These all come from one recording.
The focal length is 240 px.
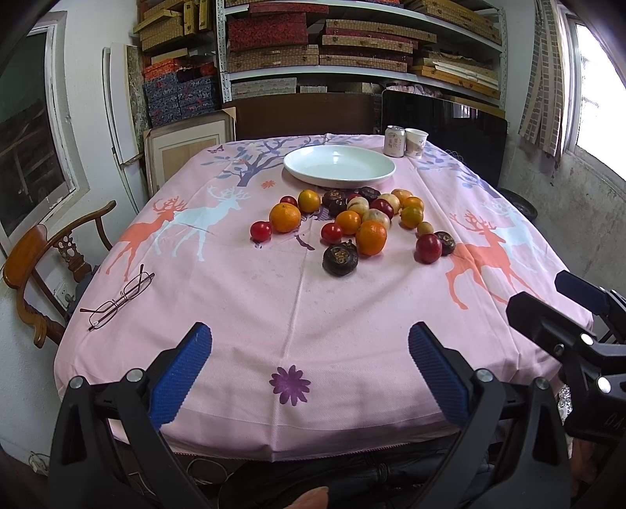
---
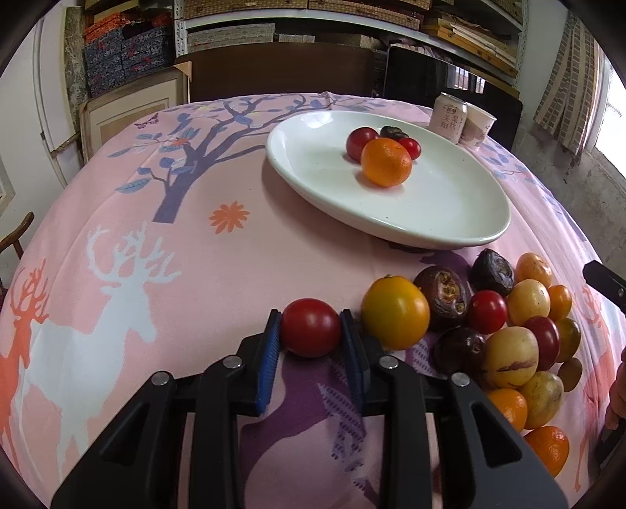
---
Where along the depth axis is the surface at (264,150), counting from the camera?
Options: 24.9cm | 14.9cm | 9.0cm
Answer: 24.9cm
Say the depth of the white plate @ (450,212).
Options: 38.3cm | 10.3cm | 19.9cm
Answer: 19.9cm
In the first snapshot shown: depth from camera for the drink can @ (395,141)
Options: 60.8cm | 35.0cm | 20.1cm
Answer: 60.8cm
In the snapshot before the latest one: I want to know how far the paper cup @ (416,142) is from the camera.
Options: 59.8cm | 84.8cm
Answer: 59.8cm
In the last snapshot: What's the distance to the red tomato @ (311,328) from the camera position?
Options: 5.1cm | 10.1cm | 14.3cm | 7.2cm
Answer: 10.1cm
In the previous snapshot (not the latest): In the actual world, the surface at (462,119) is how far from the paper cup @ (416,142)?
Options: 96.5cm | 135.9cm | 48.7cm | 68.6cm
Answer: 96.5cm
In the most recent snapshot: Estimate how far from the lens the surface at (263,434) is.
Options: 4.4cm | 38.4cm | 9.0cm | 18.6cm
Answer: 9.0cm
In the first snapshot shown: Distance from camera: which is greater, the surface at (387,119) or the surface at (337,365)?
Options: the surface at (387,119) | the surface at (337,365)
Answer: the surface at (387,119)
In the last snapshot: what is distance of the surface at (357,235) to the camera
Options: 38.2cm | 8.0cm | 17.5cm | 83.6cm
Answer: 17.5cm
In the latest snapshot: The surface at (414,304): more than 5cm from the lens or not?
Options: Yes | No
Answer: Yes
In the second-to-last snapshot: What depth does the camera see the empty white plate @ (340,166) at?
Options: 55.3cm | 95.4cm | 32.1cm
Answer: 55.3cm
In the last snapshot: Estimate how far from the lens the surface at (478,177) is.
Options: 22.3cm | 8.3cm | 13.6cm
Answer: 22.3cm
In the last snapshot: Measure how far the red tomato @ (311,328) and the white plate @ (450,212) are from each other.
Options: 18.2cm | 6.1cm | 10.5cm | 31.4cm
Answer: 18.2cm
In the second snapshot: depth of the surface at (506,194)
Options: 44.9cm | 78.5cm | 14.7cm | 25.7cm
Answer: 25.7cm
